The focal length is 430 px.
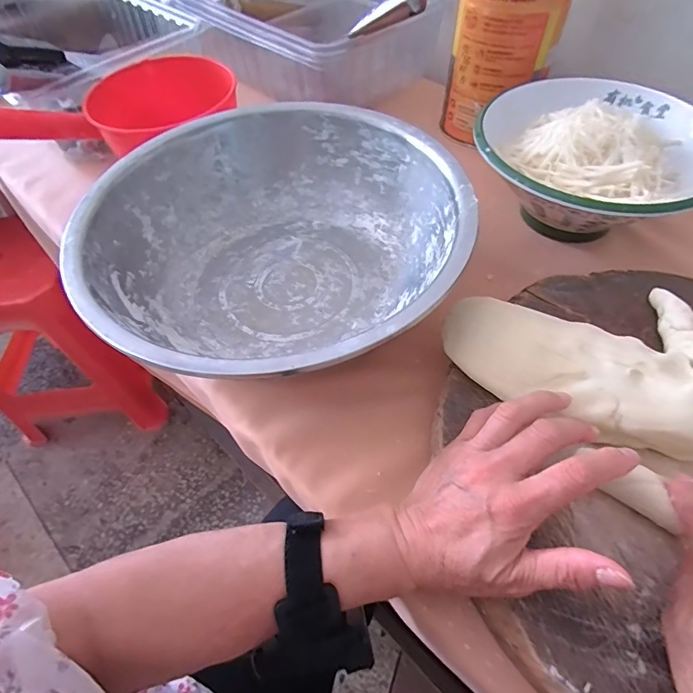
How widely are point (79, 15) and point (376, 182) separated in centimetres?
76.6

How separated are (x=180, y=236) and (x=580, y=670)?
1.627 feet

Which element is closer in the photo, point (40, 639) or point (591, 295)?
point (40, 639)

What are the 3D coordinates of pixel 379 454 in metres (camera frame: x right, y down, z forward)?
(0.026, 0.087, 0.344)

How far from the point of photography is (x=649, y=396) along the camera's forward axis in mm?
285

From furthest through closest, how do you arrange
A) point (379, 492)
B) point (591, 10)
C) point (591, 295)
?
1. point (591, 10)
2. point (591, 295)
3. point (379, 492)

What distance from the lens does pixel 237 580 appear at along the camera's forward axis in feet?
0.778

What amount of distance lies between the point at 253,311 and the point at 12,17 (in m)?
0.761

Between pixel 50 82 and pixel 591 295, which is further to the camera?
pixel 50 82

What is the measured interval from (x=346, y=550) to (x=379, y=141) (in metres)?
0.398

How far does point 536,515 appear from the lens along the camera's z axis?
0.229m

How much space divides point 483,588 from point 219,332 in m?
0.311

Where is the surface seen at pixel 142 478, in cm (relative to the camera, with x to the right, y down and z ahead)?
(-50.8, 32.9, 107.5)

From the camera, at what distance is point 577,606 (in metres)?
0.250

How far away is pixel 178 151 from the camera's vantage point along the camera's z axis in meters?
0.453

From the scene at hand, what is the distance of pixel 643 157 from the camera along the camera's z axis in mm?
398

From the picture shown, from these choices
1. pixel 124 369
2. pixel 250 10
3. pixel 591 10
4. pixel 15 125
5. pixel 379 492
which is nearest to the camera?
pixel 379 492

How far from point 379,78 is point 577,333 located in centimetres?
51.2

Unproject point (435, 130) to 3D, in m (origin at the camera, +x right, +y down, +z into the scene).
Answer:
(0.130, -0.316, 0.628)

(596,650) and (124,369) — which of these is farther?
(124,369)

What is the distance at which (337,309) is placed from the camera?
1.433ft

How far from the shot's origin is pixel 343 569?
0.245m

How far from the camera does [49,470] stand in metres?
1.095
